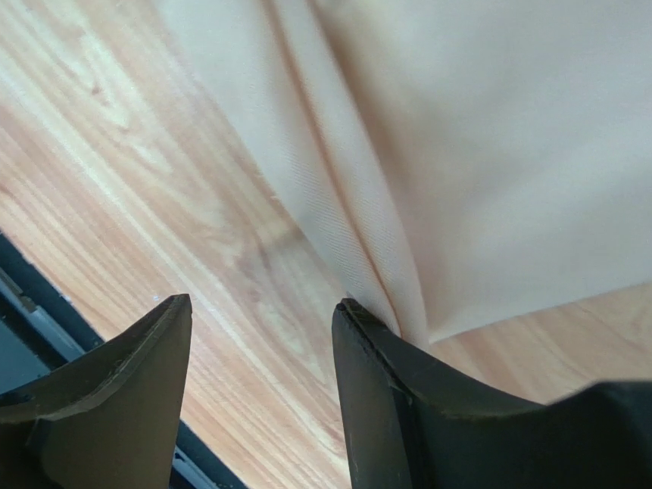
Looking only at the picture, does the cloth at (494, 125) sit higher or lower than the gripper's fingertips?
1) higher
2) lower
1
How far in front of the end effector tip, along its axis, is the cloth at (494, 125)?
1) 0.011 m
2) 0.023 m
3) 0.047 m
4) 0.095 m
2
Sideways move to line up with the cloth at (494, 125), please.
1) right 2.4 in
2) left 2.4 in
1
